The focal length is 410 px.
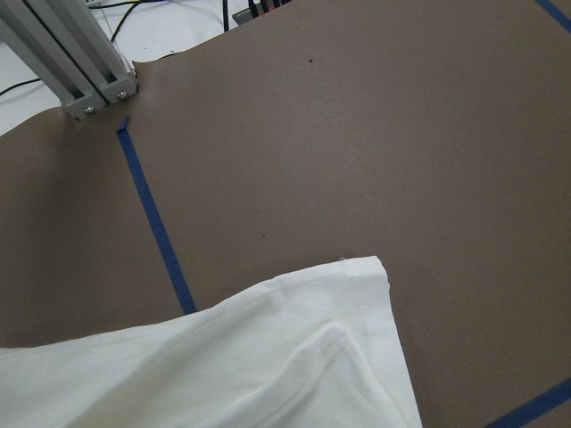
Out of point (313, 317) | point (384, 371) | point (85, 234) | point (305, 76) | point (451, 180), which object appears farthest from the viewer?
point (305, 76)

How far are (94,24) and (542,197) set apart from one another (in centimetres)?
36.6

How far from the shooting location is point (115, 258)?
0.332m

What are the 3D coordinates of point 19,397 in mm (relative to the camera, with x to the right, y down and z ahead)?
(-194, 134, 298)

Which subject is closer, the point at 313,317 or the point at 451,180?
the point at 313,317

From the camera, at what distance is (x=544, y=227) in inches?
11.76

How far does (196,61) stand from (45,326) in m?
0.268

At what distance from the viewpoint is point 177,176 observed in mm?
354

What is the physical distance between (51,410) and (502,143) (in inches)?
15.49

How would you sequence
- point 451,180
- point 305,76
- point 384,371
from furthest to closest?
point 305,76 > point 451,180 > point 384,371

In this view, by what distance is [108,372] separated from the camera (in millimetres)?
297

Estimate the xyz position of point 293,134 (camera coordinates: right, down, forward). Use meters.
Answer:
(0.006, -0.068, 0.357)

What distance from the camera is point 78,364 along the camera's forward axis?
30.2 cm

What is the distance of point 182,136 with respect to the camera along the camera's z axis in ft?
1.213

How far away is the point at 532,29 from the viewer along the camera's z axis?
36.8 cm

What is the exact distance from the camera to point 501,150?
32.7cm

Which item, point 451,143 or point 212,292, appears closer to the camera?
point 212,292

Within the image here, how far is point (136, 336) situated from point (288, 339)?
4.44 inches

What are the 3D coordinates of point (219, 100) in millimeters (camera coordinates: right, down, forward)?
(-61, -104, 380)

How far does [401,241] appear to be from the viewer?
1.012 feet

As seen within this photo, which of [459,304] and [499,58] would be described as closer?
[459,304]

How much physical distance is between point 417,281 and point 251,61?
9.91 inches

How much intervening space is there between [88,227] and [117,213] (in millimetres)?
26
